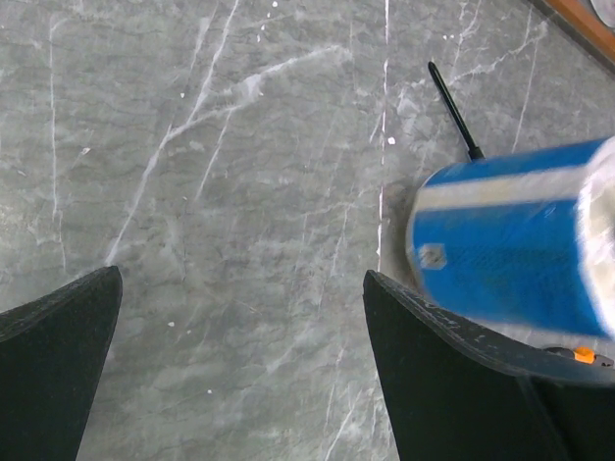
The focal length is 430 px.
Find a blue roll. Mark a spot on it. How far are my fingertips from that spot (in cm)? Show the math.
Where the fingertips would meet: pixel (240, 278), depth ~ 14.9 cm
Blue roll: pixel (520, 259), depth ~ 21.9 cm
Ahead = object depth - fingertip depth = 21.9 - 14.9 = 7.0 cm
Right of the fingertips ~ 14.3 cm
Down from the fingertips ~ -0.1 cm
Distance = sqrt(ahead**2 + right**2 + down**2) = sqrt(7.0**2 + 14.3**2 + (-0.1)**2) = 15.9 cm
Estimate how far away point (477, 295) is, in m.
0.250
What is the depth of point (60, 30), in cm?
20.7
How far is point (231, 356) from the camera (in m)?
0.242
